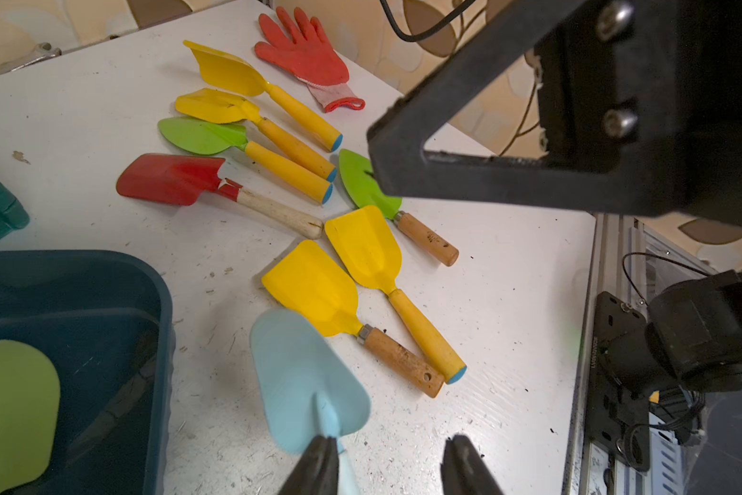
The horizontal offset in the image from the tool tip to the bright green shovel located at (356,169) is 45 mm to the left.
To face the bright green shovel located at (356,169) head-on, the arm should shift in its camera frame up.
In the gripper's forward direction, the gap from the tips to the bright green shovel located at (356,169) measures 357 mm.
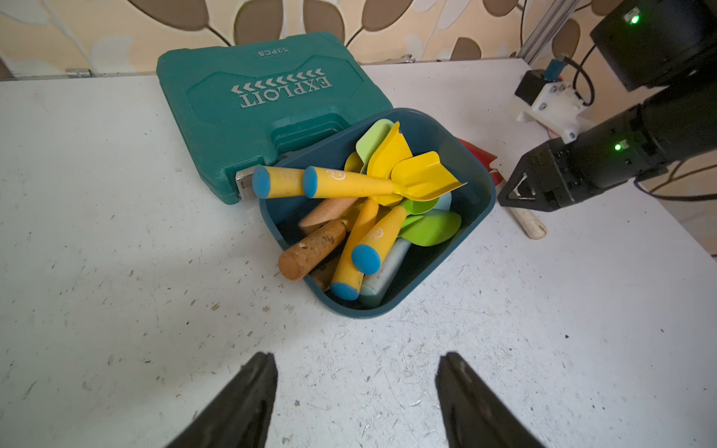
The horizontal offset in the image from the tool tip to the box located at (427,136) is 93 mm to the right.
To face the box located at (427,136) head-on, the arm should shift in its camera frame up.
In the gripper's forward direction, the gap from the tips to the green tool case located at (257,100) measures 254 mm.
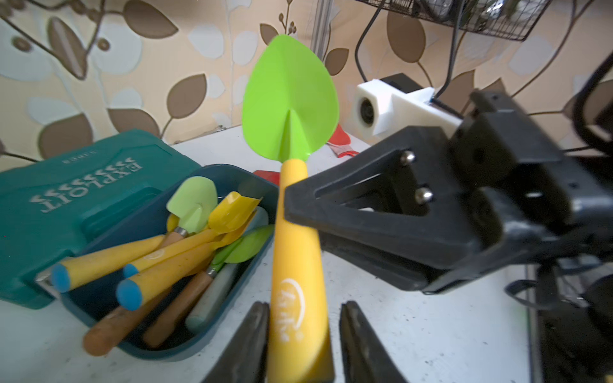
The horizontal offset in the image from the tool tip to the shovel located at (290,104) is 11 mm to the left.
To face the shovel located at (290,104) head-on, the arm should shift in its camera frame up.
In the gripper's forward direction, the gap from the tips to the green EXPLOIT case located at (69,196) measures 183 mm.
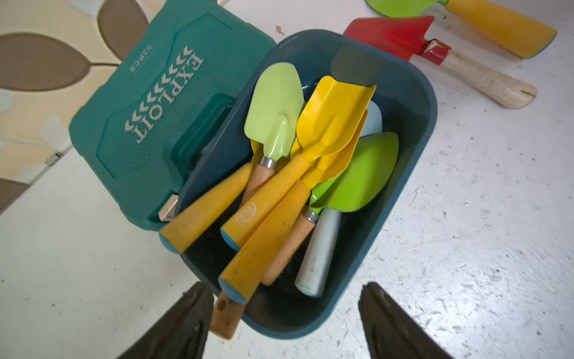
The horizontal offset in the image from the tool tip to the dark teal plastic storage box located at (284,314) is 2 mm to the left.
To face the dark teal plastic storage box located at (284,314) head-on, the arm should shift in its camera frame down.
In the gripper's forward direction, the gap from the tips to the shovel located at (395,35) measures 210 mm.
